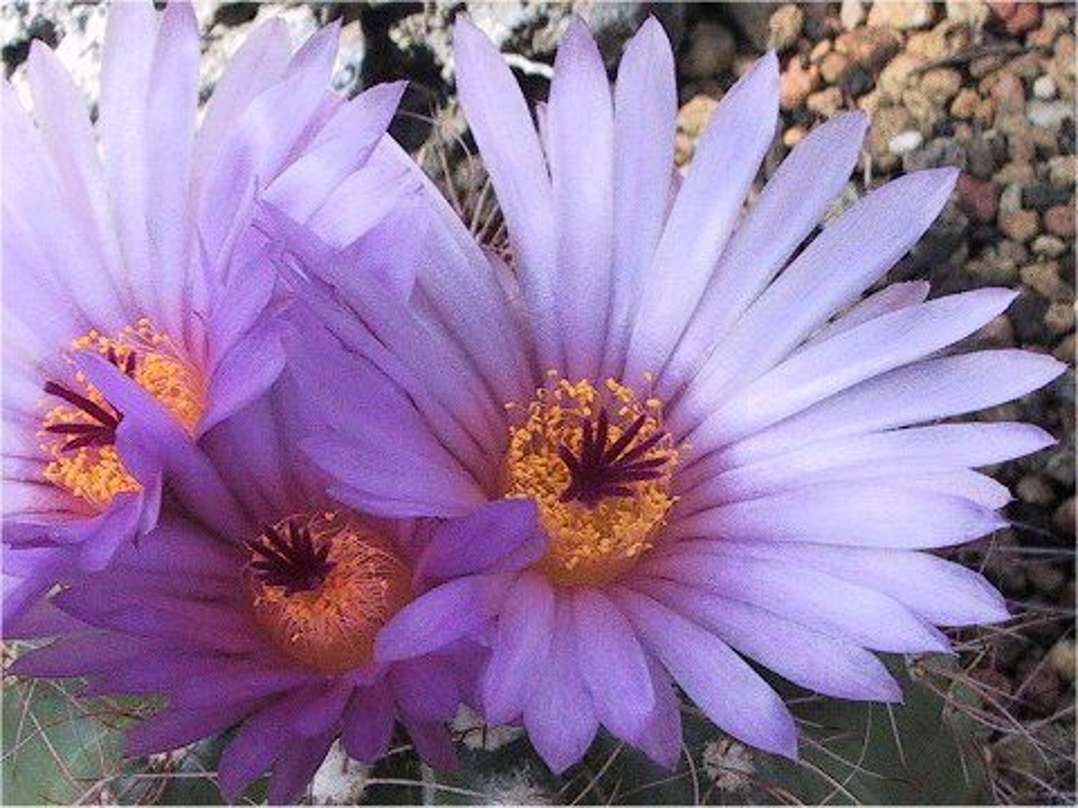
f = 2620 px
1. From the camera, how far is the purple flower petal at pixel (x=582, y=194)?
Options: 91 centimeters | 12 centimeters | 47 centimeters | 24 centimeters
24 centimeters
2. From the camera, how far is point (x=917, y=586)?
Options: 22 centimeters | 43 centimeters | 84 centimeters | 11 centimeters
22 centimeters
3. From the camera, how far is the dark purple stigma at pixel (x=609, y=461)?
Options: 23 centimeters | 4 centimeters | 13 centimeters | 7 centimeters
23 centimeters
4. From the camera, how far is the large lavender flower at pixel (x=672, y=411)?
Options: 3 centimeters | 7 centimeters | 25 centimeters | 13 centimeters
25 centimeters
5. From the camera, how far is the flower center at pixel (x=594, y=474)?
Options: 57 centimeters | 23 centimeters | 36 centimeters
23 centimeters
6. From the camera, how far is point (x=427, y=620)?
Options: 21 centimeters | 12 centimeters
21 centimeters
